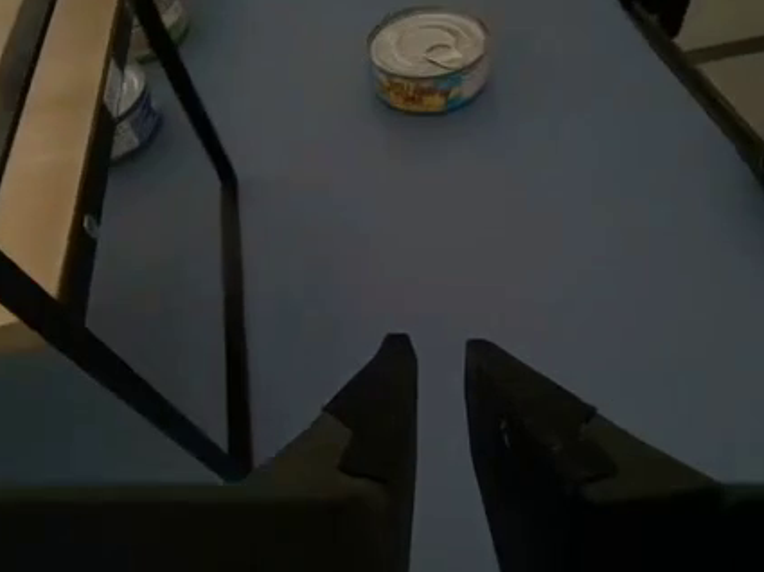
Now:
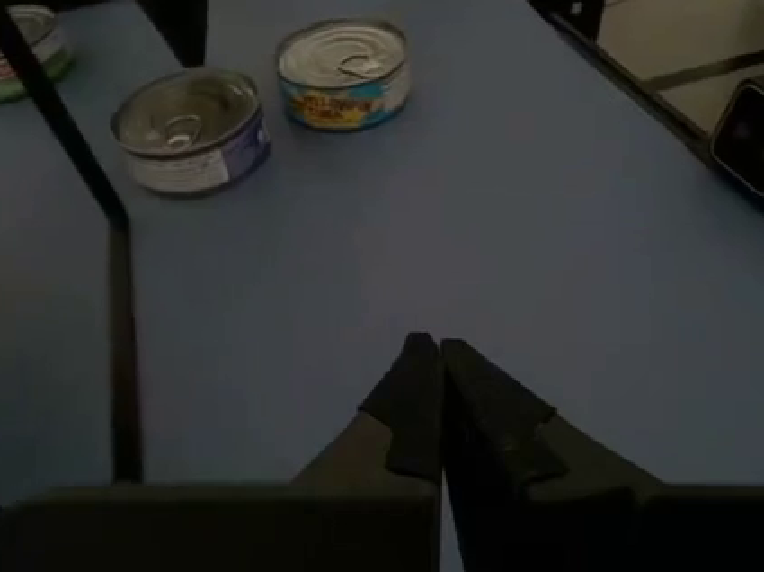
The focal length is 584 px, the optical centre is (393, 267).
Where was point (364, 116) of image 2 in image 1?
[443, 102]
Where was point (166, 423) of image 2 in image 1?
[266, 357]
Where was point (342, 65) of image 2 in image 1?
[427, 54]
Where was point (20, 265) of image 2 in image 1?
[151, 215]
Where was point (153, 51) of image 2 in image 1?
[258, 20]
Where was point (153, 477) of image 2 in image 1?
[256, 397]
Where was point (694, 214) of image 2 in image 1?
[733, 221]
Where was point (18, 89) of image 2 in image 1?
[149, 53]
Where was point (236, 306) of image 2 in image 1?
[324, 267]
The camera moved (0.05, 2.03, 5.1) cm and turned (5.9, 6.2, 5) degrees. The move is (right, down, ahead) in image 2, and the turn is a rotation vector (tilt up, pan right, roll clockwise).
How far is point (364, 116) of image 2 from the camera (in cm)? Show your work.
Same point in image 1: (443, 102)
Lens distortion: small
With the camera's turn undone = (443, 102) rotated by (-5.9, -6.2, -5) degrees = (368, 165)
Disparity in y = 165 - 116 = 49 px
Pixels from centre = 165 - 267 = -102 px
Depth = (focal length * move down - pixels from centre * move ahead) / disparity = (584 * 2.03 - (-102) * 5.1) / 49 = (1185.52 - (-520.2)) / 49 = 1705.72 / 49 = 34.8 cm
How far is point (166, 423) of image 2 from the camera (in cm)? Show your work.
Same point in image 1: (266, 357)
Lens distortion: small
With the camera's turn undone = (266, 357) rotated by (-5.9, -6.2, -5) degrees = (206, 438)
Disparity in x = 206 - 166 = 40 px
Pixels from centre = 206 - 393 = -187 px
Depth = (focal length * move right - pixels from centre * move ahead) / disparity = (584 * 0.05 - (-187) * 5.1) / 40 = (29.2 - (-953.7)) / 40 = 982.9 / 40 = 24.6 cm
